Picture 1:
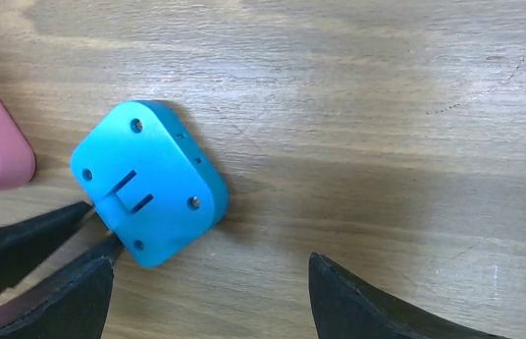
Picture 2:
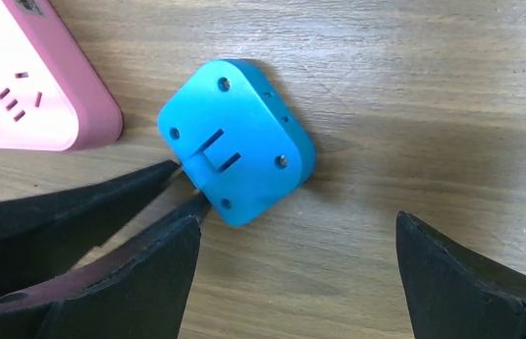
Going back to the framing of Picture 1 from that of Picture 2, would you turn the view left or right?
right
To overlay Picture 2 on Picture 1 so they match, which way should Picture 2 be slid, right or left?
left
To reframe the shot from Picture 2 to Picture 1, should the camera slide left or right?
right
